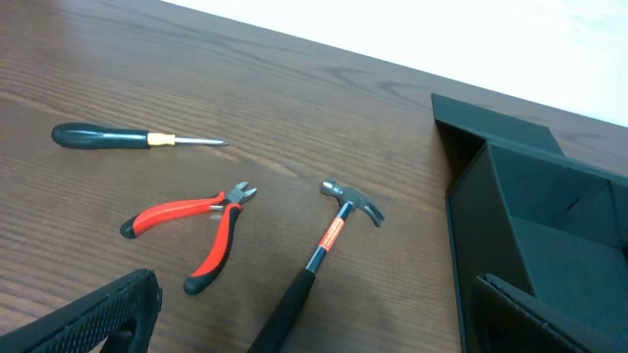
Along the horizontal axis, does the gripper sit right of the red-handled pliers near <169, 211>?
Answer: Yes
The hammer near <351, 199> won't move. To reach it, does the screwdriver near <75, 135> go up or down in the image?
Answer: Down
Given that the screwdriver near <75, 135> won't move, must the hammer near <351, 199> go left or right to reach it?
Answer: Left
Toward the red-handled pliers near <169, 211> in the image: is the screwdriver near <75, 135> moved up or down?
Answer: Down
